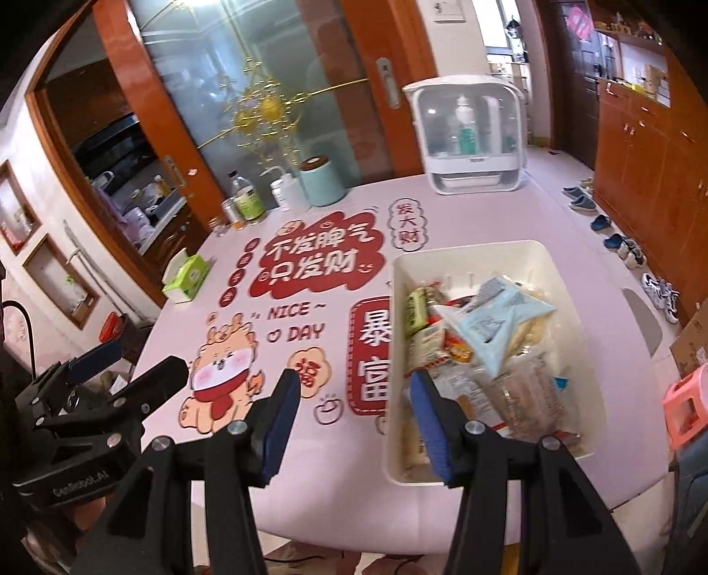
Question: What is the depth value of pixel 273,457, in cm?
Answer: It's 7.5 cm away.

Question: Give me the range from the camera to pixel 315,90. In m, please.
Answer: Somewhere near 0.592 m.

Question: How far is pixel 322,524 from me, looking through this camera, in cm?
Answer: 26.3 cm.

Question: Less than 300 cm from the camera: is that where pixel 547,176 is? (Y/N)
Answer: Y

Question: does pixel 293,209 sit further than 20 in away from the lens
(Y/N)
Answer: Y

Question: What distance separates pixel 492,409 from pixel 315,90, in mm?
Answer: Just about 850 mm.

